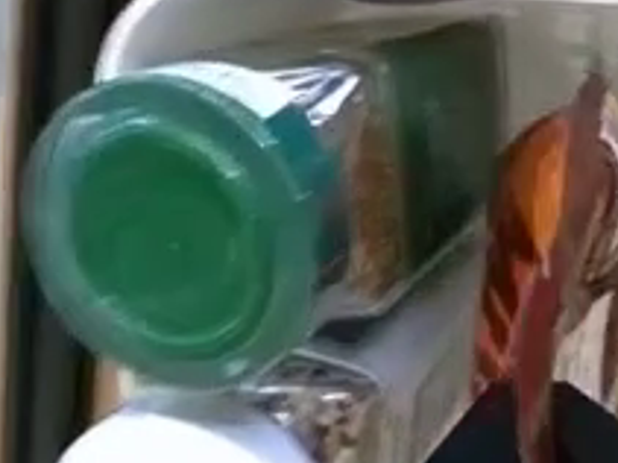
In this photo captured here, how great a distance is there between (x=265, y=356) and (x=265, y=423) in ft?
0.062

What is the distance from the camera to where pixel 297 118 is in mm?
129

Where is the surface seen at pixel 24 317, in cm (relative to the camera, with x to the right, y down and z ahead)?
(-7.5, 2.4, 26.7)

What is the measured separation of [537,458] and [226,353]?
0.187ft

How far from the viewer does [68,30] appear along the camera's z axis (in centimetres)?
23.8

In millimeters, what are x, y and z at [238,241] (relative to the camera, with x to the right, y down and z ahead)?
(-9, 1, 125)

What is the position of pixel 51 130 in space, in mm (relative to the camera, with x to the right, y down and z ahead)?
(-34, -13, 134)

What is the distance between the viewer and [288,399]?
153 millimetres

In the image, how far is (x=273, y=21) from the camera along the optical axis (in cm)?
15.7

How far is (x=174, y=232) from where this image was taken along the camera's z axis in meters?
0.128

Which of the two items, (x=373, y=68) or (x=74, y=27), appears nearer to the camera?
(x=373, y=68)

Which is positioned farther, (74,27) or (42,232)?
(74,27)

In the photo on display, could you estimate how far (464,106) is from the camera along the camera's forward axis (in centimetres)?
17.5

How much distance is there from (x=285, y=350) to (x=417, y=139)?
0.045 m

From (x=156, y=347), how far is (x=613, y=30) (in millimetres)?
123

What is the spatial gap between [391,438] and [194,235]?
6.2 cm

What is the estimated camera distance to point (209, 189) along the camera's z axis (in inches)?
4.87

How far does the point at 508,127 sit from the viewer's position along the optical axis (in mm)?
208

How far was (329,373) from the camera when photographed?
0.160 meters
